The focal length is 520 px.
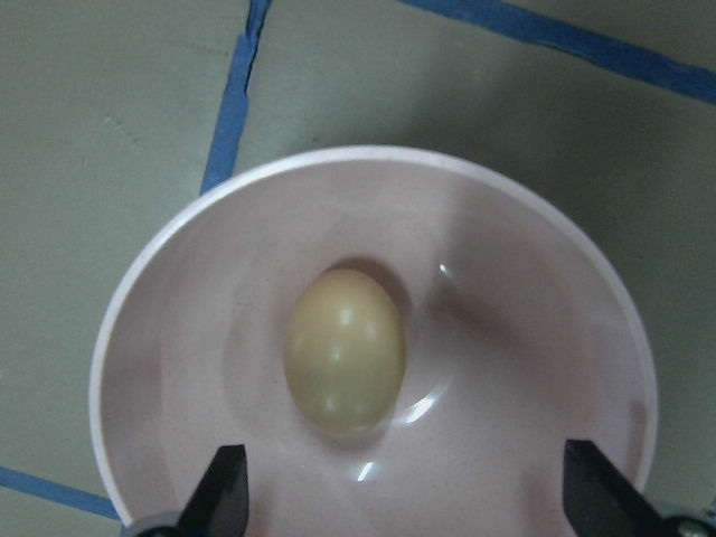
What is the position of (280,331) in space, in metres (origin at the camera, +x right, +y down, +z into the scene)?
(-0.030, 0.023, 0.194)

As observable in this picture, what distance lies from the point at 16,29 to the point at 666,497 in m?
0.31

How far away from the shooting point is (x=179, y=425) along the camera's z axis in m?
0.17

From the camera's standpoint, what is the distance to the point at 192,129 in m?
0.19

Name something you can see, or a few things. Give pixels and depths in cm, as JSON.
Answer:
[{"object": "egg", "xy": [345, 352], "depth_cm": 16.8}]

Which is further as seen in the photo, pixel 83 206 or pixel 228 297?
pixel 83 206

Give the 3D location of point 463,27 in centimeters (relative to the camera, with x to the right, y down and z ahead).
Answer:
(3.5, -8.4, 17.8)

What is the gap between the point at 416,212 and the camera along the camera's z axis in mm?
164

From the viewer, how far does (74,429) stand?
22.0 cm

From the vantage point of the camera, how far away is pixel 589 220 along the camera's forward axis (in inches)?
7.59

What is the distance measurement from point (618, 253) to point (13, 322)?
0.783 feet

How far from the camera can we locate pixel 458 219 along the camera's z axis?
15.8 cm

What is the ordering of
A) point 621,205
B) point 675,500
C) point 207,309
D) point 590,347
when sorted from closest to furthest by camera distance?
point 590,347 < point 207,309 < point 621,205 < point 675,500

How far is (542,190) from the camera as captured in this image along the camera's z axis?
19.1 cm

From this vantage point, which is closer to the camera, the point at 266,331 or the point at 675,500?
the point at 266,331

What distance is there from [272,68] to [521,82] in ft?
0.29

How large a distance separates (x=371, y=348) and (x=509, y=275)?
5.0 centimetres

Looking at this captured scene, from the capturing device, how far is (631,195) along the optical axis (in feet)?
0.62
